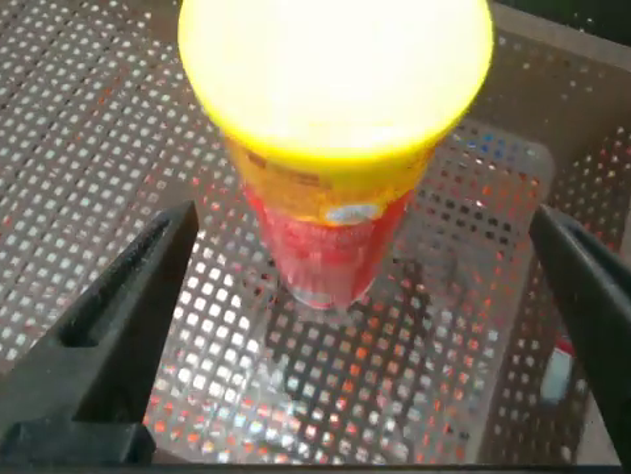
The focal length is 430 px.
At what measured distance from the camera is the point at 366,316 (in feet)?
0.955

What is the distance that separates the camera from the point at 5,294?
30.5 cm

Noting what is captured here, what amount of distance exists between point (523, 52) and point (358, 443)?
0.279 metres

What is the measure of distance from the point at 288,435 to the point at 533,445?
5.63 inches

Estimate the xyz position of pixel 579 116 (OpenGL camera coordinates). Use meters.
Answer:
(0.184, 0.084, -0.294)

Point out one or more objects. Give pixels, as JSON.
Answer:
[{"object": "can", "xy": [333, 184]}]

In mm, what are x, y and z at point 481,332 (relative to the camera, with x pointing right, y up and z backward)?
(111, -64, -284)

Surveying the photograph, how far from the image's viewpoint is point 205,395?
282 mm

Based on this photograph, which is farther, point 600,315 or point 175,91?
point 175,91

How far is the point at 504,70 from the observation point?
30.0 cm

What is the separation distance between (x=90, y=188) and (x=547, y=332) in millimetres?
328

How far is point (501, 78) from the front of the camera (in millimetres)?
305

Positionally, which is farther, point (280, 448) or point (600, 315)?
point (280, 448)

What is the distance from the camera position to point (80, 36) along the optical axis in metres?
0.351

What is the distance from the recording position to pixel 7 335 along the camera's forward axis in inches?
11.66

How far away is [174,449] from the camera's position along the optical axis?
0.270 meters

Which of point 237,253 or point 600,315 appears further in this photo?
point 237,253

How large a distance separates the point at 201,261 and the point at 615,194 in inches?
10.49
